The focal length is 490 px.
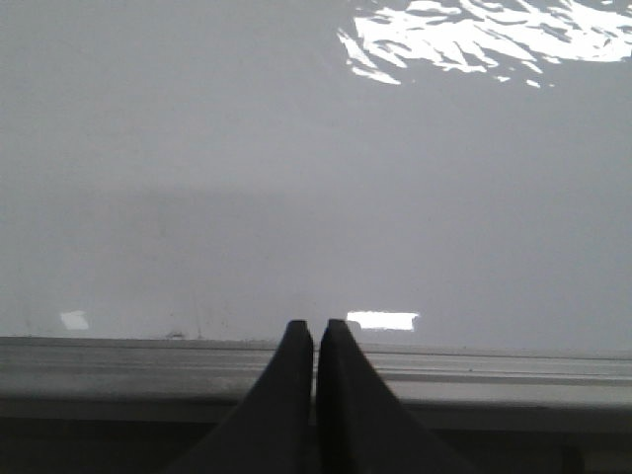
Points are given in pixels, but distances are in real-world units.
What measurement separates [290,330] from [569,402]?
10.9 cm

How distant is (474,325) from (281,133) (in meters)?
0.094

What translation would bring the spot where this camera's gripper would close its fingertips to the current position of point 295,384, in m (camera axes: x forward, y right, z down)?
(-0.033, -0.003, -0.005)

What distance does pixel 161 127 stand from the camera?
0.177 meters

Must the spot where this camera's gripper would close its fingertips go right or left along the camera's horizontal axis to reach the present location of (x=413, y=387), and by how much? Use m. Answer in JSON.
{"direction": "right", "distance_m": 0.032}

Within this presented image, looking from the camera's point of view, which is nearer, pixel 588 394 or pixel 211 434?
pixel 211 434

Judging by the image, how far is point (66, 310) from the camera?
0.547 ft

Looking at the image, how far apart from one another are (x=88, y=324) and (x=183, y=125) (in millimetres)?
76

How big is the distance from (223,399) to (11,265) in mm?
87

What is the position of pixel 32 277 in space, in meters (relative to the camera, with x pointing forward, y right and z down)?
(0.168, -0.097, 0.021)

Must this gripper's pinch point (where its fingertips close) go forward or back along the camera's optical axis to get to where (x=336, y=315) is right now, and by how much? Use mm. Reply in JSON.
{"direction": "forward", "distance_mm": 50}

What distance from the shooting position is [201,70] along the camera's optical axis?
17.9 cm

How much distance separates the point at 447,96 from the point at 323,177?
0.054 meters

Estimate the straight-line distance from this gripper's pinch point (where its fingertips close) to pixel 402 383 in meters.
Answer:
0.055

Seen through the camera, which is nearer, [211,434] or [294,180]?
[211,434]

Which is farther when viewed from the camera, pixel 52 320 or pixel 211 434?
pixel 52 320

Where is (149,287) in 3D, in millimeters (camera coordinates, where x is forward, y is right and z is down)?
(168, -57, 24)

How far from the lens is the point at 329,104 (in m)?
0.177

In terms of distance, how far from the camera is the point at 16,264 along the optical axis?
0.555 ft

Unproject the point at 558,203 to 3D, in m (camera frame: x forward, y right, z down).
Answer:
(0.169, 0.083, -0.005)

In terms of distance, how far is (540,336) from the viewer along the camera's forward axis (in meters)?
0.164

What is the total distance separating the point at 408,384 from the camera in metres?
0.161

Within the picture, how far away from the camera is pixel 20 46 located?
18.1 centimetres

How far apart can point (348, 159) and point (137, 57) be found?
8.6 centimetres

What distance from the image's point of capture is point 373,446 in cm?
6.7
